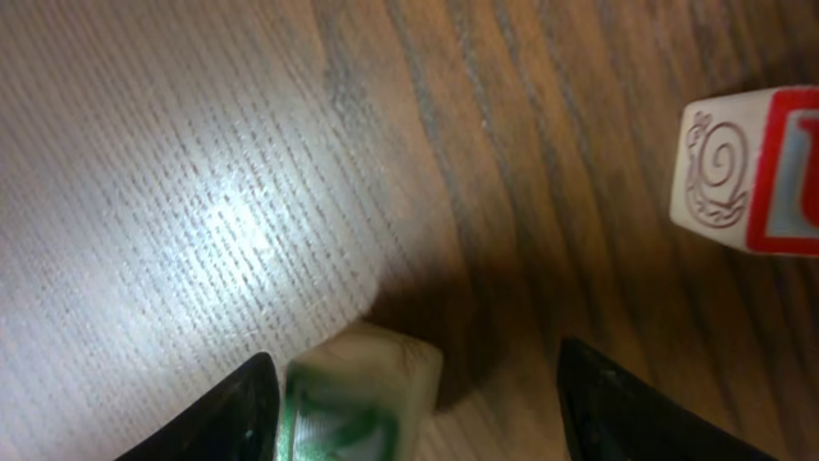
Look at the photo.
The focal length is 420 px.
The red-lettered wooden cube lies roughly 0.080 m from the fingertips.
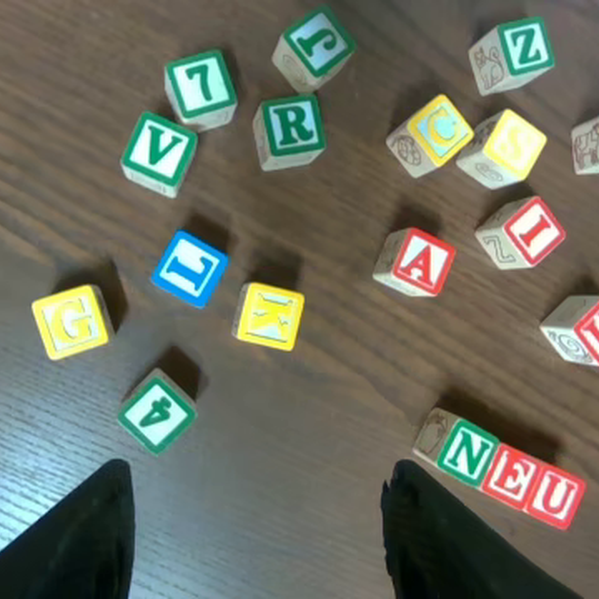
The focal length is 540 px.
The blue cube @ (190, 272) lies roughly 0.185 m from the fingertips.
